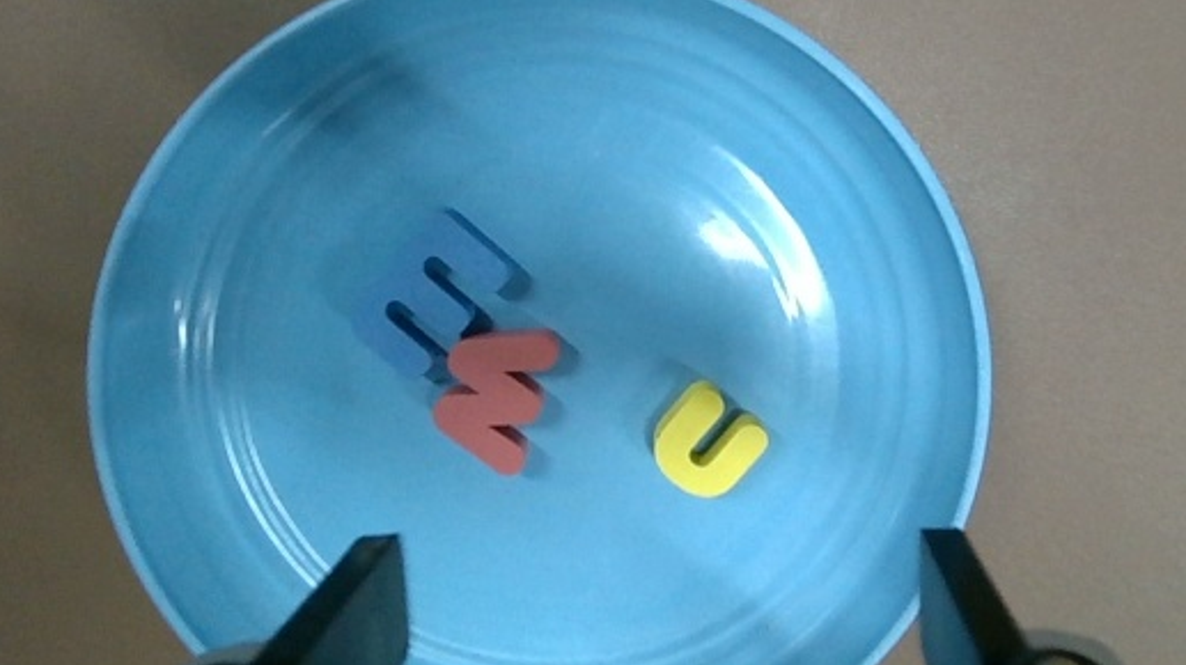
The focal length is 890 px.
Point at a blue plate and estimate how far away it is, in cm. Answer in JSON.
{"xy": [902, 193], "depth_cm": 20.0}
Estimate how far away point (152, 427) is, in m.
0.195
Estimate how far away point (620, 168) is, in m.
0.208
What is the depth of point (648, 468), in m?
0.218
